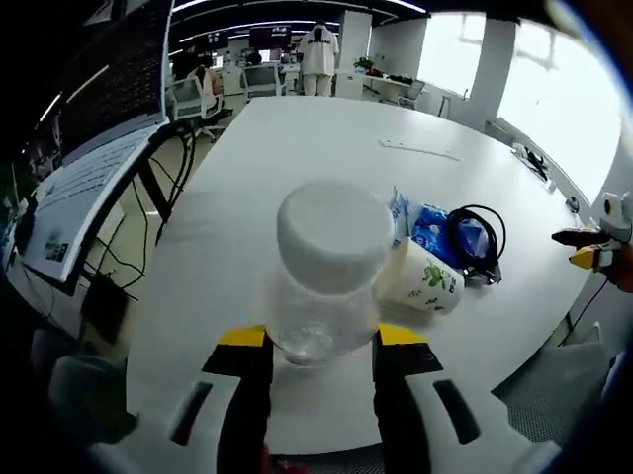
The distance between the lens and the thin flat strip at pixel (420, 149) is 52.7 cm.
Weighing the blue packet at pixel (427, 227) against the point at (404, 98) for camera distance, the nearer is the blue packet at pixel (427, 227).
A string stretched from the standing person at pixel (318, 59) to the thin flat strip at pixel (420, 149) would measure 236.8 cm.
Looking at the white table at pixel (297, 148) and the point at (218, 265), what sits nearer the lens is the point at (218, 265).
